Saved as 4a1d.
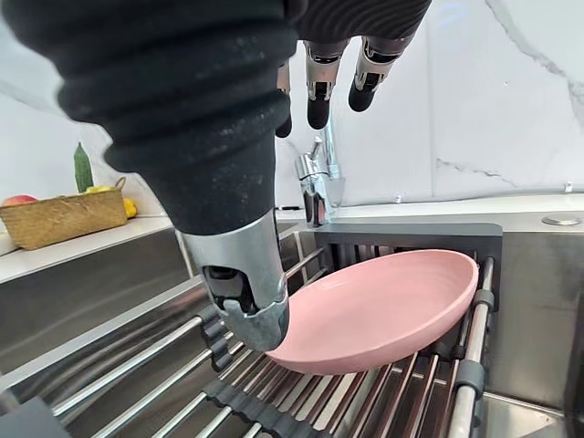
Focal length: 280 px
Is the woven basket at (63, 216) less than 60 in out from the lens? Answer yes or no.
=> yes
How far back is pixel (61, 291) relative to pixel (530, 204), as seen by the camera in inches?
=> 5.4
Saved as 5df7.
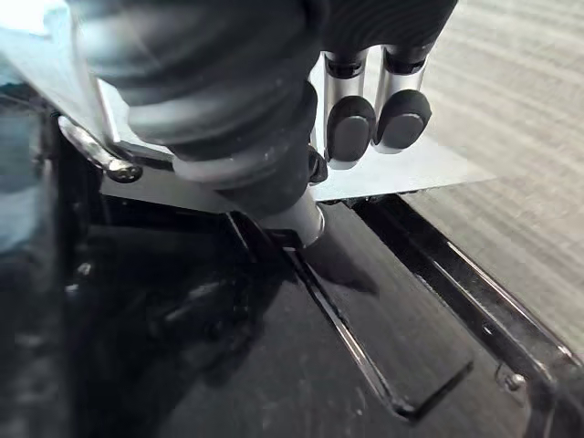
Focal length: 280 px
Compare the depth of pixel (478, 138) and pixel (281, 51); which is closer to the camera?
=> pixel (281, 51)
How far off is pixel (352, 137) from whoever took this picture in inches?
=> 5.0
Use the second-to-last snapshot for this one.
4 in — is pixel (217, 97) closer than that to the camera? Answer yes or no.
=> yes
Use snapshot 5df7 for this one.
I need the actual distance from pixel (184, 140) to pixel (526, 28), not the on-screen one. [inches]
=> 33.2
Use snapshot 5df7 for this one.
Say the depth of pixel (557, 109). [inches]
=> 20.8
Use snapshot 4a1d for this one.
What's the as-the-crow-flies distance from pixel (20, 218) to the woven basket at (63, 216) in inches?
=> 3.1
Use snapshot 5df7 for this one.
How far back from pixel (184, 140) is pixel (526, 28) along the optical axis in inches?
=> 19.7
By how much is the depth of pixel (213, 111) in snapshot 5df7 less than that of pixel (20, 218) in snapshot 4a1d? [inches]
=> 21.5
